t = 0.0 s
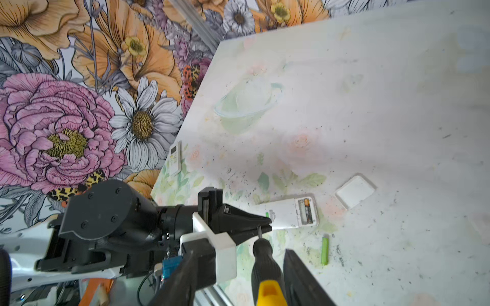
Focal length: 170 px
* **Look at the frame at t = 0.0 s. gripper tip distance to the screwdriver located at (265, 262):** 5 cm
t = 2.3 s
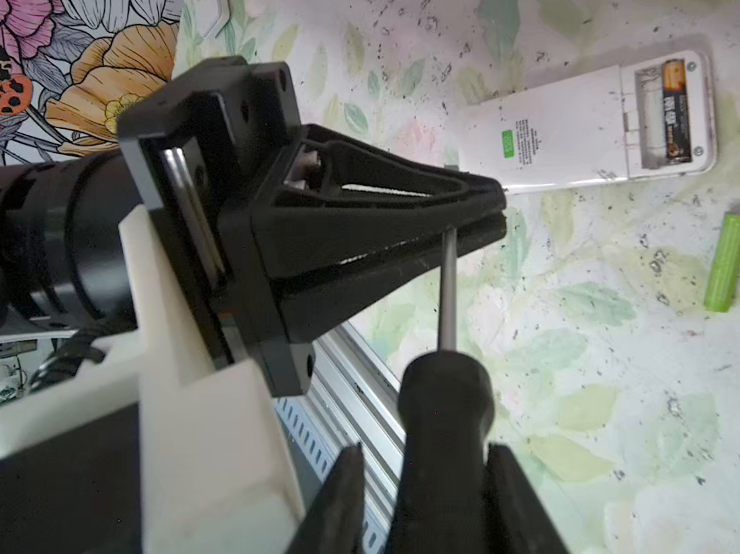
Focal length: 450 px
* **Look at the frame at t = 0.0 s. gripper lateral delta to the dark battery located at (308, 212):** right 13 cm
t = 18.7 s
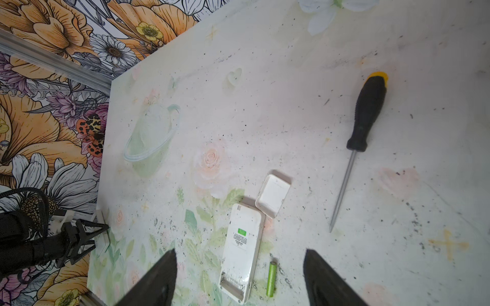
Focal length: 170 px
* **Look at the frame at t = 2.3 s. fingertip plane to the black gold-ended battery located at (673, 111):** 14 cm
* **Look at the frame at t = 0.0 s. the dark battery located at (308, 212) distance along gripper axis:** 19 cm
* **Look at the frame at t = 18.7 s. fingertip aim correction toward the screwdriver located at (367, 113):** right 15 cm; up 4 cm
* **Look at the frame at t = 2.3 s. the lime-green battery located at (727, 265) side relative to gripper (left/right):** right
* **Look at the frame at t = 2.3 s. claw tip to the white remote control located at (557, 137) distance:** 19 cm
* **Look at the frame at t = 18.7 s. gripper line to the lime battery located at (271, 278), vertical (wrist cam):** down 16 cm
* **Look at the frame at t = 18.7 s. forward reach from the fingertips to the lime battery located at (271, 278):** 9 cm
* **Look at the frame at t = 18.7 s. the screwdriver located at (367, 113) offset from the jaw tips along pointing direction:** 14 cm
